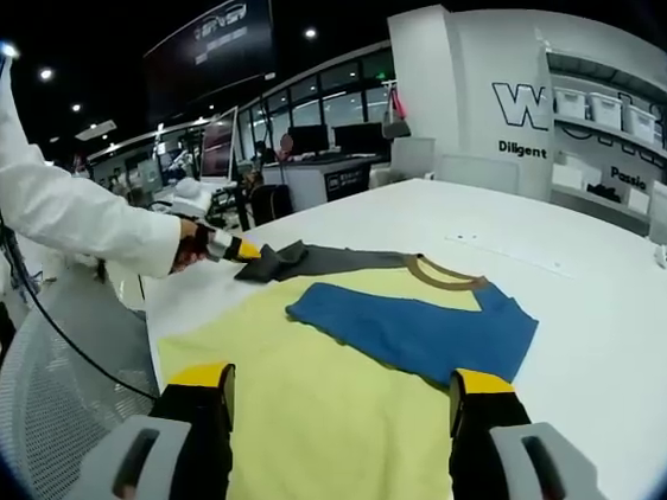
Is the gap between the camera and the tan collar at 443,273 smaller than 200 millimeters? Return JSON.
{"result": false}
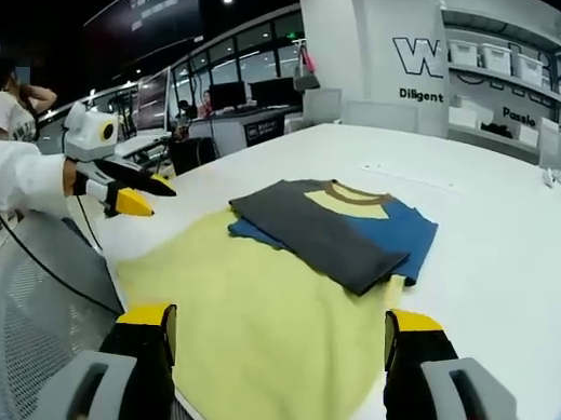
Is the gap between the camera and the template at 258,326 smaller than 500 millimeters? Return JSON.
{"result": true}
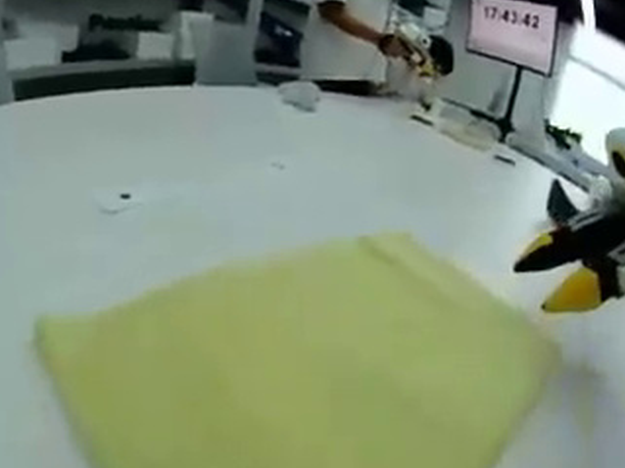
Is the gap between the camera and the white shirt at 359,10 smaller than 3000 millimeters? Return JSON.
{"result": true}
